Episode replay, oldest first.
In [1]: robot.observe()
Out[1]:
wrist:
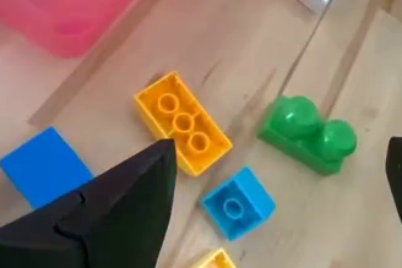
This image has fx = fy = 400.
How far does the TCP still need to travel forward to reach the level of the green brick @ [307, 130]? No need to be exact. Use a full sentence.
The green brick @ [307, 130] lies ahead of the gripper tips, along the gripper axis, by 0.15 meters.
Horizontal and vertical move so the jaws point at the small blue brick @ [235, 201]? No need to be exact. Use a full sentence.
Getting the TCP in line with the small blue brick @ [235, 201] takes 0.02 meters left and 0.09 meters down.
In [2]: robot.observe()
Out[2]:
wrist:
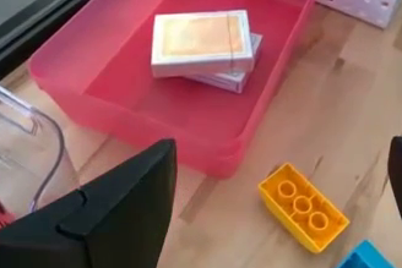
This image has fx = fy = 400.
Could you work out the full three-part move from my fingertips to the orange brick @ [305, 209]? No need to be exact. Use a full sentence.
I can touch the orange brick @ [305, 209] with my fingertips by moving 0.03 meters right, 0.13 meters down and 0.15 meters forward.
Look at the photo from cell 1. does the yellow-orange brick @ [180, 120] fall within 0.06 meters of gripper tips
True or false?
false
